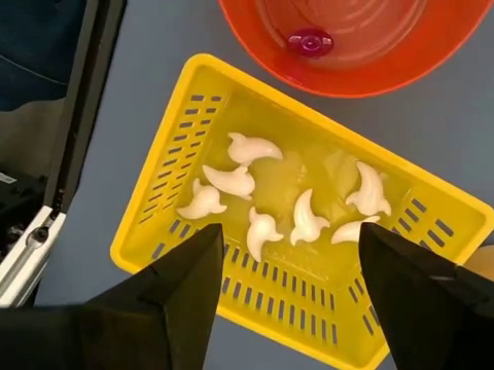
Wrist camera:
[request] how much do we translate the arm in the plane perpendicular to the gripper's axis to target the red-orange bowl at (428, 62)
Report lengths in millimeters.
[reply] 61 mm right, then 55 mm up
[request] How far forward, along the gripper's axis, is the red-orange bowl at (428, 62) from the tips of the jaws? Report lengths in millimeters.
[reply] 56 mm
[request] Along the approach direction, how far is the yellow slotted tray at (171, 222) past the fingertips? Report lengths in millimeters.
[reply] 88 mm
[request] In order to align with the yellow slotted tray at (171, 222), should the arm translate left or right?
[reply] left
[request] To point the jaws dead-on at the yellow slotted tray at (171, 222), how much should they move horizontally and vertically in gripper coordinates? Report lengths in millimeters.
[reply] 67 mm left, then 38 mm down
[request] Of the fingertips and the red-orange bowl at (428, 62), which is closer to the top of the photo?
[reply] the red-orange bowl at (428, 62)
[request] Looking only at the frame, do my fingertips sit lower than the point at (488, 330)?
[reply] no
